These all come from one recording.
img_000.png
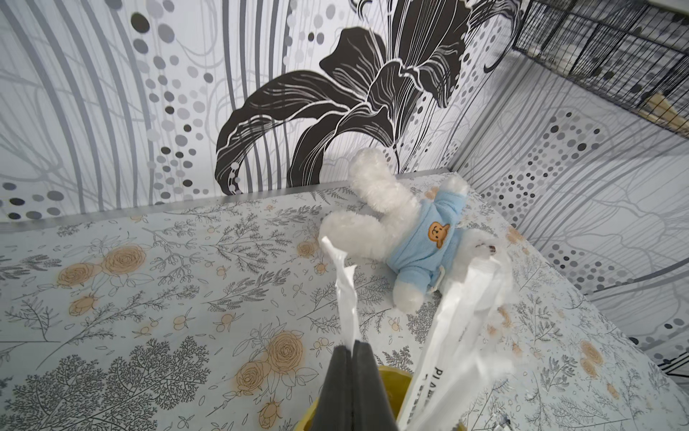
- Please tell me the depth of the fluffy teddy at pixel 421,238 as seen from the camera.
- 361 mm
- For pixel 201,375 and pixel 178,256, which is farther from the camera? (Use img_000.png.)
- pixel 178,256
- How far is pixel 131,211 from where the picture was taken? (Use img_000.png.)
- 345 mm
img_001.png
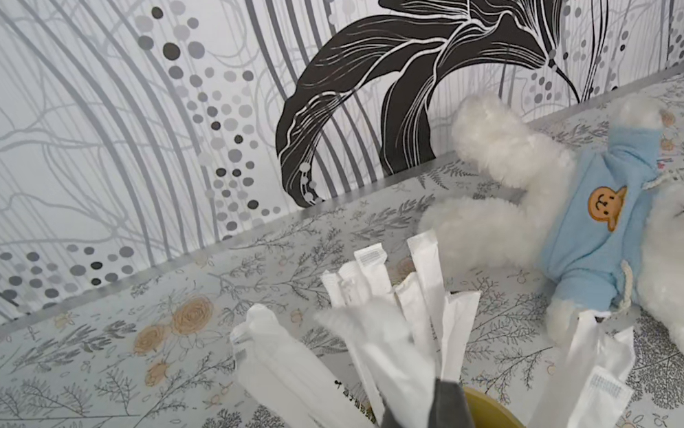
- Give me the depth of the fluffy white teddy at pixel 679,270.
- 338 mm
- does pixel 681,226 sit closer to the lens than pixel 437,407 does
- no
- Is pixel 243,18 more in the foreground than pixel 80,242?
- yes
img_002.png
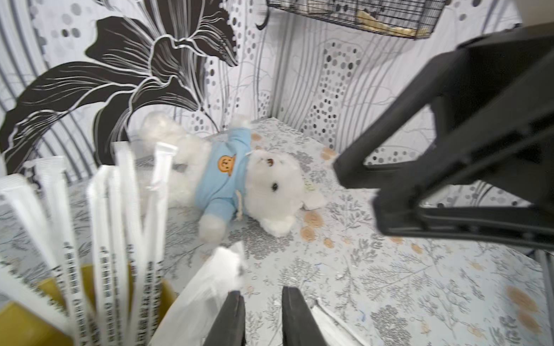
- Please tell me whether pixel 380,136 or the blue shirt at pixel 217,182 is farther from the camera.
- the blue shirt at pixel 217,182
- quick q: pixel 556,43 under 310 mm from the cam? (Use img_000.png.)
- no
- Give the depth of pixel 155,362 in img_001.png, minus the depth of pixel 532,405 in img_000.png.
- 153 mm
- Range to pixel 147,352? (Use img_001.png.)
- 500 mm
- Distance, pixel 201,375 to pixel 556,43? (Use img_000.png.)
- 821 mm
